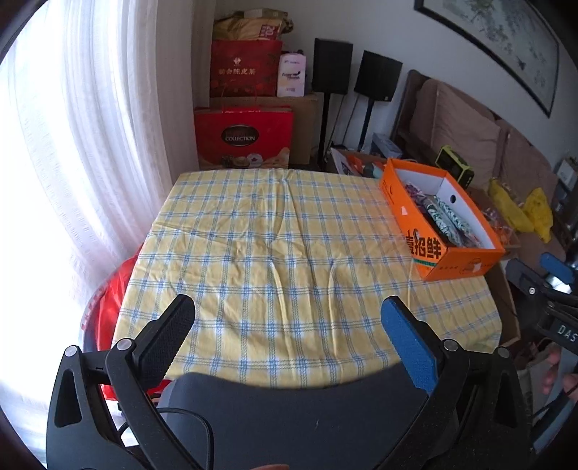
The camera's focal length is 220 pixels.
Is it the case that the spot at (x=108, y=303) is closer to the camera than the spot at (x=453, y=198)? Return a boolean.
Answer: True
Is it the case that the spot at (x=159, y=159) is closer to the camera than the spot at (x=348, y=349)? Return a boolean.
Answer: False
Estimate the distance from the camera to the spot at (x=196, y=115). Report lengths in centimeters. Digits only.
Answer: 55.6
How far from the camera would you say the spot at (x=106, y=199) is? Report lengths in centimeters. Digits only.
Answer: 34.2
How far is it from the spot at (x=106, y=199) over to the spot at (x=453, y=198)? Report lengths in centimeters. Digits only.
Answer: 74.1
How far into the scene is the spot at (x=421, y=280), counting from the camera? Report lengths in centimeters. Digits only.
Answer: 28.8
